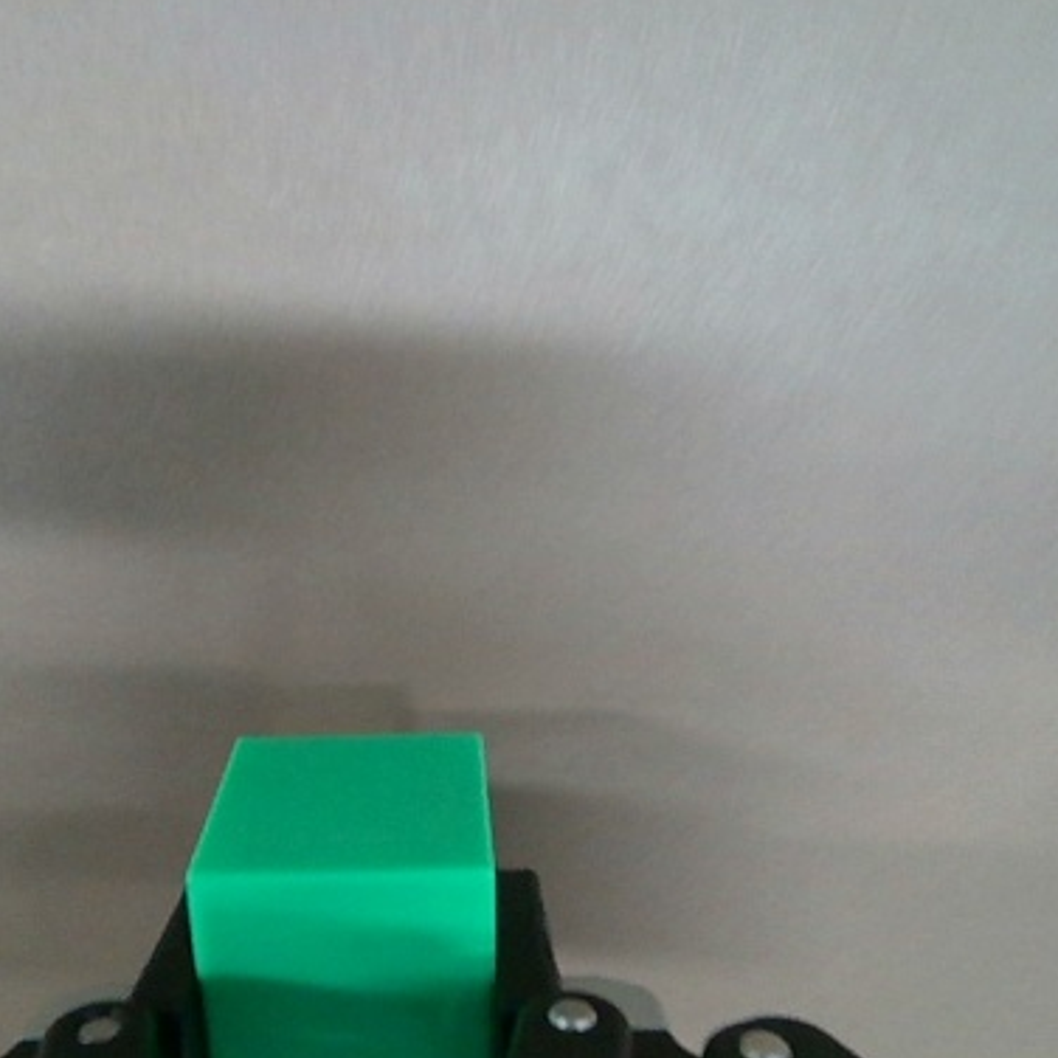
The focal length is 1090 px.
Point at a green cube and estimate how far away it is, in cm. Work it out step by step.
Pixel: (344, 868)
Opposite edges: (192, 927), (493, 927)
Apparent size = 493 - 192 = 301 px
True size ≈ 3.4 cm
Distance from the camera = focal length × true size / apparent size = 1090 × 3.4 / 301 = 12.3 cm
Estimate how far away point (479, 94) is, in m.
0.156
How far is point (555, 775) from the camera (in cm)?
17.7
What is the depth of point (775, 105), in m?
0.155
